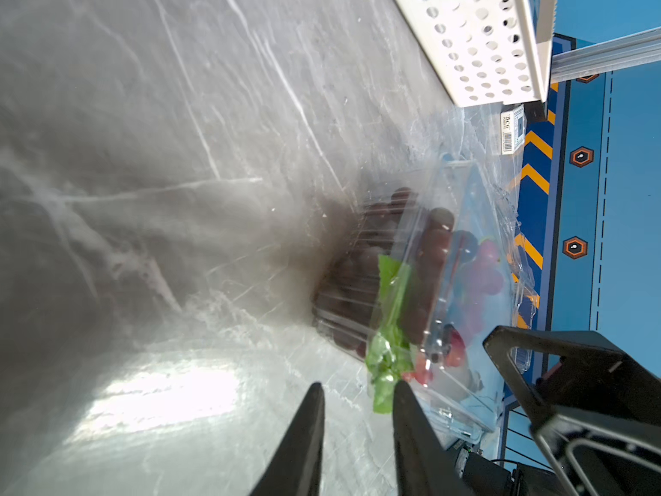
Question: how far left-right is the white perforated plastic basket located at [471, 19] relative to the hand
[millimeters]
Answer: right 78 millimeters

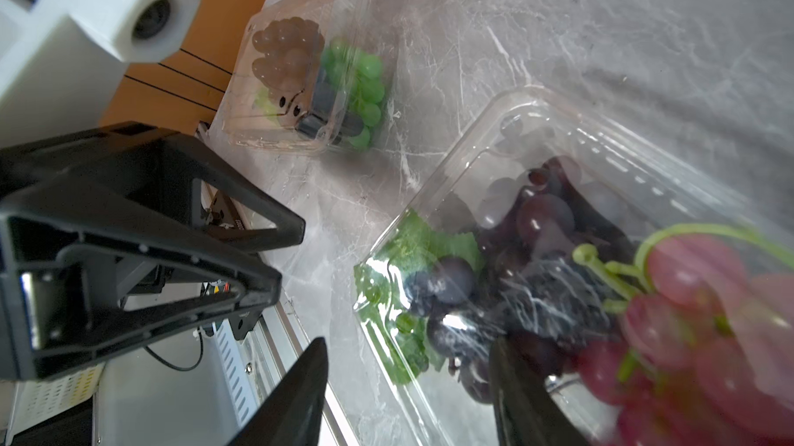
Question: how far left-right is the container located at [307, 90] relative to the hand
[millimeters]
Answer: left 71 millimeters

